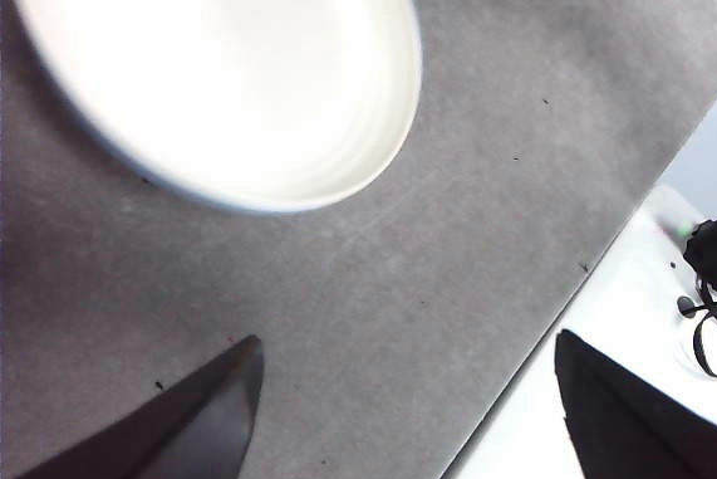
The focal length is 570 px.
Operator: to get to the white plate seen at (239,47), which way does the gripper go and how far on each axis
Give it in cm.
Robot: 8.9 to the left / 4.7 up / 19.9 forward
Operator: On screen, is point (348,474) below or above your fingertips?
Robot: below
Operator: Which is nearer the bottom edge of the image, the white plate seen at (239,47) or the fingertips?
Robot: the fingertips
